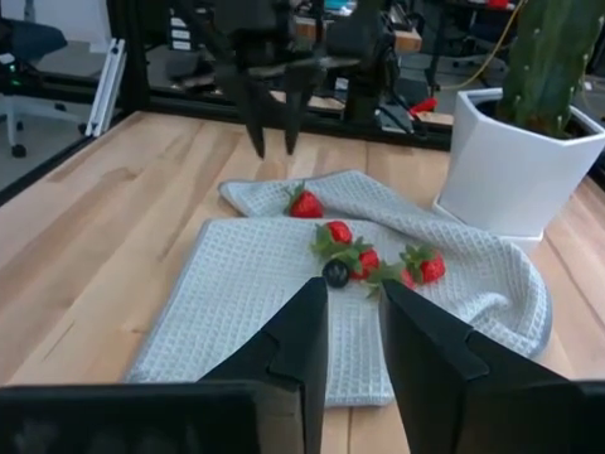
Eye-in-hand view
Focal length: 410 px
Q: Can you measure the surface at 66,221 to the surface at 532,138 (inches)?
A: 17.4
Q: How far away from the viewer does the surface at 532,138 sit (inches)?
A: 13.3
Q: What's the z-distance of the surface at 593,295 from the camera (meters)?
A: 0.379
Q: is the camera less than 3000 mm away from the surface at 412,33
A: yes
